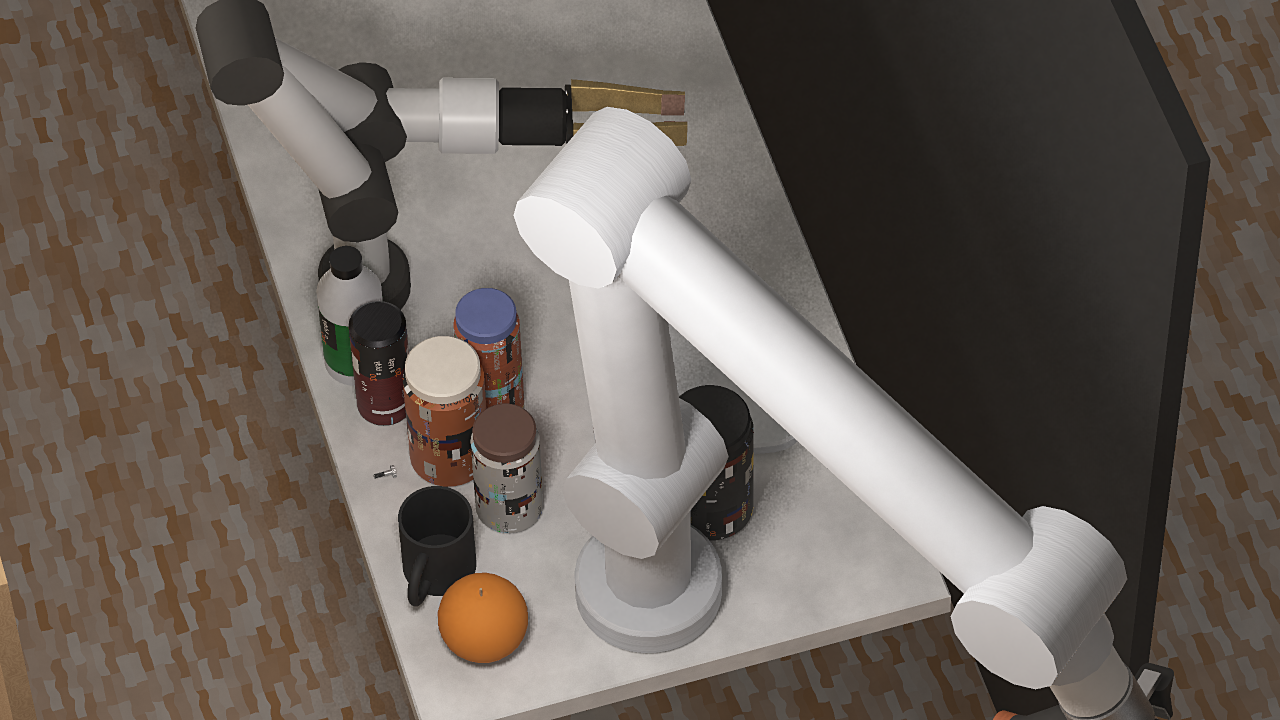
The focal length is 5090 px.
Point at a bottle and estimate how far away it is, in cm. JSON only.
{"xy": [339, 306], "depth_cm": 471.7}
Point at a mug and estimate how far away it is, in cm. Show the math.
Location: (435, 541)
Edges: (432, 486), (443, 595)
Span in the image = √((443 − 432)² + (595 − 486)²) = 110 px
Actual span ≈ 10.1 cm
Depth = focal length × actual span ÷ span in the image = 5090 × 10.1 ÷ 110 = 467.4 cm
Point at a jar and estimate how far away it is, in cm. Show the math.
Location: (442, 408)
Edges: (406, 414), (485, 408)
Span in the image = √((485 − 406)² + (414 − 408)²) = 79 px
Actual span ≈ 7.2 cm
Depth = focal length × actual span ÷ span in the image = 5090 × 7.2 ÷ 79 = 463.9 cm
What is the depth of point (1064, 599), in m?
4.155
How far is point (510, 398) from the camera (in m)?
4.746
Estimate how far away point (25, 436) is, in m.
5.709
